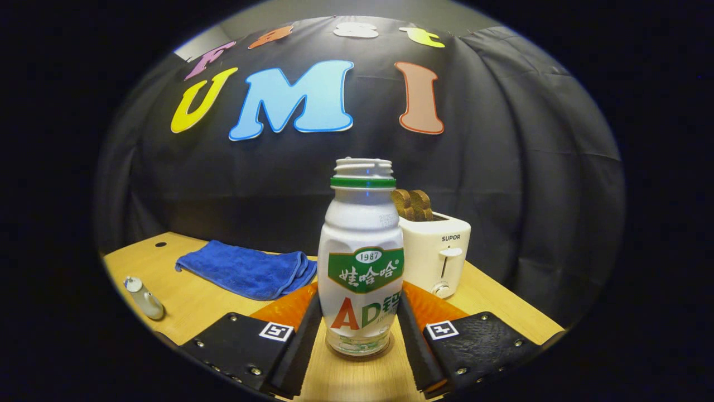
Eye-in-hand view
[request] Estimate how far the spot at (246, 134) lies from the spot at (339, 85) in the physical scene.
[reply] 30.4 centimeters
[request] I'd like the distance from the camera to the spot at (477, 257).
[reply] 47.8 centimeters
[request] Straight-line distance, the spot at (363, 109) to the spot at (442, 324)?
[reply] 50.7 centimeters
